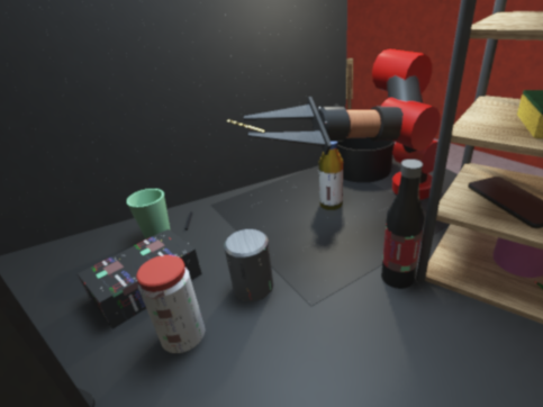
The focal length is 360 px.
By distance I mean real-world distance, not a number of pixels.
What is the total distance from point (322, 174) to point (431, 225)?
0.313 metres

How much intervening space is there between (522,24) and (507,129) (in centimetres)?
13.5

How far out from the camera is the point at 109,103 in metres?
1.073

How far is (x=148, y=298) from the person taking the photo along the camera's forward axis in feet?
1.626

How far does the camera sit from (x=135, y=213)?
74.7cm

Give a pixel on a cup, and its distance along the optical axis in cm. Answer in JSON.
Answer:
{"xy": [151, 213], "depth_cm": 74.7}

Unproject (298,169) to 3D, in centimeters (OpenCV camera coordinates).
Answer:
(11.2, -13.7, 143.5)

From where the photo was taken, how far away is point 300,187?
972mm

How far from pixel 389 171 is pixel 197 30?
690 mm

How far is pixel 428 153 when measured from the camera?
798 millimetres

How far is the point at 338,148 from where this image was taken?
0.954m

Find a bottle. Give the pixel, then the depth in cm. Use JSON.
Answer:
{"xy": [331, 179], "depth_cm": 81.4}

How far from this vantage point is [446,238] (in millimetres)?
707

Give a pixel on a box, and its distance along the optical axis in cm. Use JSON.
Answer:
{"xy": [121, 276], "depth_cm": 63.1}

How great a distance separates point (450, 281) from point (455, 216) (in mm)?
134

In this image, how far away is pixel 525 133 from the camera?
47.0cm

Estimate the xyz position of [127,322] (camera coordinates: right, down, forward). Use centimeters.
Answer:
(-24.3, 20.2, 62.6)
